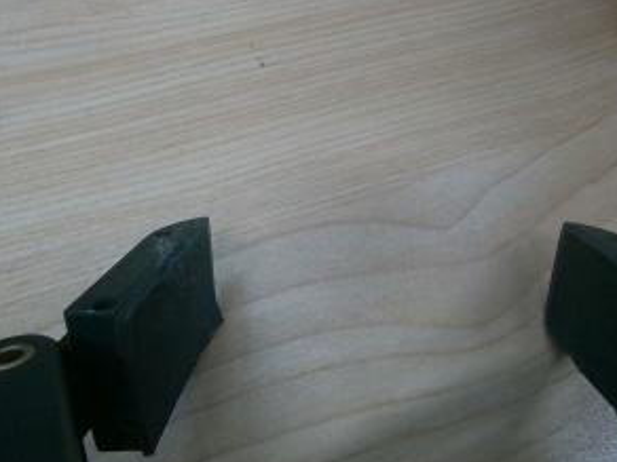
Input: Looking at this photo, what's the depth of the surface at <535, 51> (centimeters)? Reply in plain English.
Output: The camera is separated from the surface at <535, 51> by 14.4 cm.
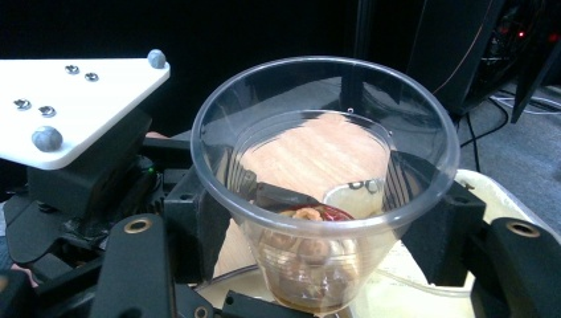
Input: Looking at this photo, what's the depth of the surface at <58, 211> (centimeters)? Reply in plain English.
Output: The camera is separated from the surface at <58, 211> by 11.9 cm.
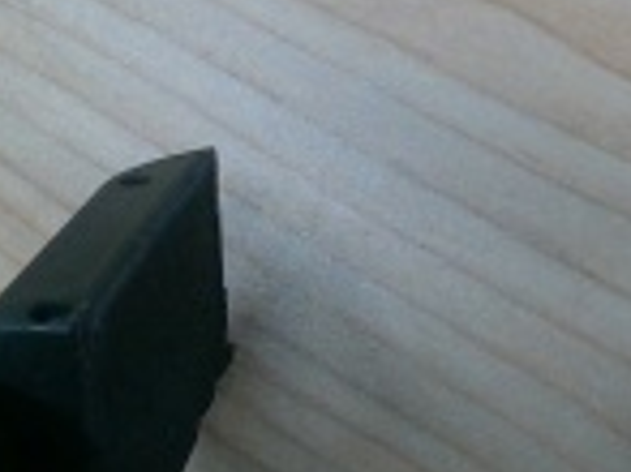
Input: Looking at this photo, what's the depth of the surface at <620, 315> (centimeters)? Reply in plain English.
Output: The camera is separated from the surface at <620, 315> by 10.6 cm.
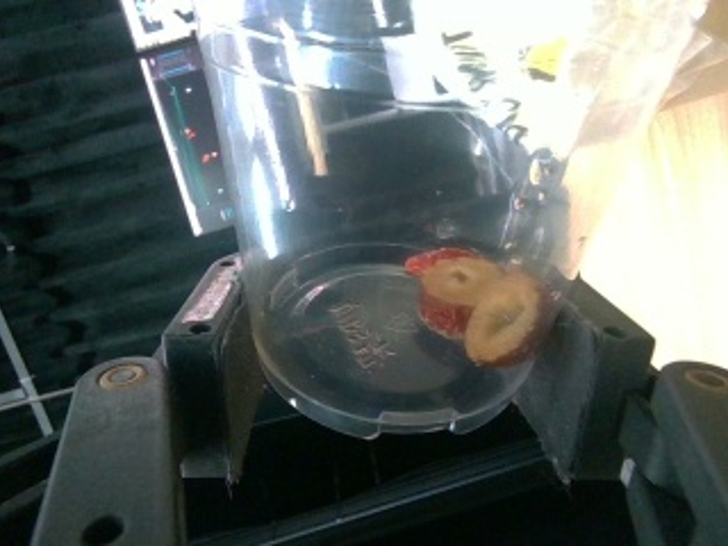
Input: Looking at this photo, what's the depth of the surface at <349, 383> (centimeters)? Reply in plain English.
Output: The camera is separated from the surface at <349, 383> by 7.9 cm.
